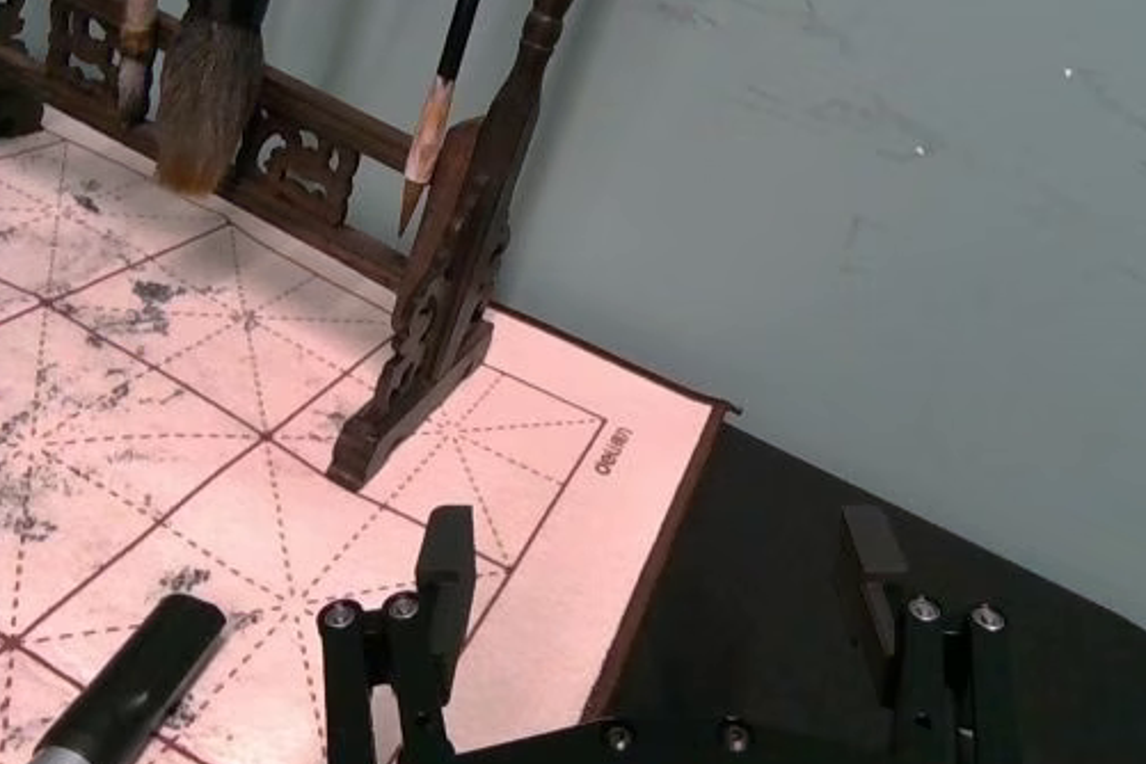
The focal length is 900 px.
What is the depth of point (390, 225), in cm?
43.4
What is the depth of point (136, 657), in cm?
21.9
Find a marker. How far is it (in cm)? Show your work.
Pixel: (120, 707)
Endpoints: (88, 687), (152, 735)
Apparent size = √((152 − 88)² + (735 − 687)²) = 80 px
Real size ≈ 1.9 cm
Distance = focal length × real size / apparent size = 900 × 1.9 / 80 = 21.4 cm
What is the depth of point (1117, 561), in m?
0.410
